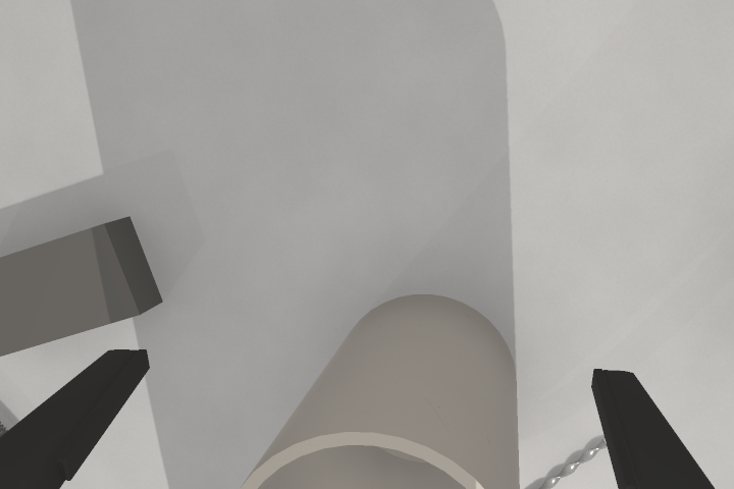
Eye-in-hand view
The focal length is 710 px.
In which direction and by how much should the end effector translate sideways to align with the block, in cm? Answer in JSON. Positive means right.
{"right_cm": -12.0}

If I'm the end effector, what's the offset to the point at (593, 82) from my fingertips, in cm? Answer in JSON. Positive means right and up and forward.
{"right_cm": 6.2, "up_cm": 3.0, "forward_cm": 12.6}

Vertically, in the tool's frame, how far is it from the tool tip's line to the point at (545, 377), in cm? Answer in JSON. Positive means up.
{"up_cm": -7.3}

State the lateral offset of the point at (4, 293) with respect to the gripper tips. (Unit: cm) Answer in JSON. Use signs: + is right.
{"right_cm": -14.7}

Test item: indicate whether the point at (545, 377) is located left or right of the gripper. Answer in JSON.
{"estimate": "right"}

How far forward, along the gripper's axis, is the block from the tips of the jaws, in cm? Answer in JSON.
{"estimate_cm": 10.2}

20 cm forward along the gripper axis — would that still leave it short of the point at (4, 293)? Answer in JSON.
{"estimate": false}

